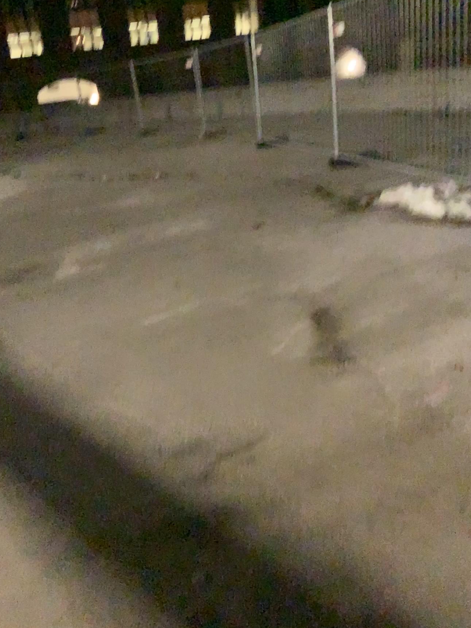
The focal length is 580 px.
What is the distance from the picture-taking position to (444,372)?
2622 mm

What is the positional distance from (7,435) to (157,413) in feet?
2.18

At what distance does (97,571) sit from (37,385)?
1.32 m

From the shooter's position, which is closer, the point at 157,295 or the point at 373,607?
the point at 373,607

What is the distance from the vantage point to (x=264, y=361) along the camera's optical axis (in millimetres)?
2897

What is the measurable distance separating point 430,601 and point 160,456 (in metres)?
1.11

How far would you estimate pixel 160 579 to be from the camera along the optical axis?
175cm

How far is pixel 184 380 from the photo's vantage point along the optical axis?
9.18 ft

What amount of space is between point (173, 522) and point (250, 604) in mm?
427

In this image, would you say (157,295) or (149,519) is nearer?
(149,519)

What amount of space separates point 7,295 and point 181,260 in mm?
1353

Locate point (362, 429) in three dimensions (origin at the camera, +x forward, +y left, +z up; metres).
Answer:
(2.32, -0.51, -0.46)

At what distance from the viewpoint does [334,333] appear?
121 inches

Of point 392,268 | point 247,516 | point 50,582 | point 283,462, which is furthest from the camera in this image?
point 392,268

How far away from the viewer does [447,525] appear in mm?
1833

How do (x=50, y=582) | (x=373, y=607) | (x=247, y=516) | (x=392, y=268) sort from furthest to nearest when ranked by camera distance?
(x=392, y=268)
(x=247, y=516)
(x=50, y=582)
(x=373, y=607)

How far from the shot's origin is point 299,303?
3.49 m

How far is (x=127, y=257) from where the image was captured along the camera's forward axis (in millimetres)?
4946

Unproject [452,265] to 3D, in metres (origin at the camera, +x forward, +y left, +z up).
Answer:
(3.80, -1.42, 0.32)

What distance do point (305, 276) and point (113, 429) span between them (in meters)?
1.90

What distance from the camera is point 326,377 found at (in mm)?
2694

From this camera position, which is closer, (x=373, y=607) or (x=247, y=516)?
(x=373, y=607)

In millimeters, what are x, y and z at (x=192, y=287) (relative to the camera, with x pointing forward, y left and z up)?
(3994, 292, 183)
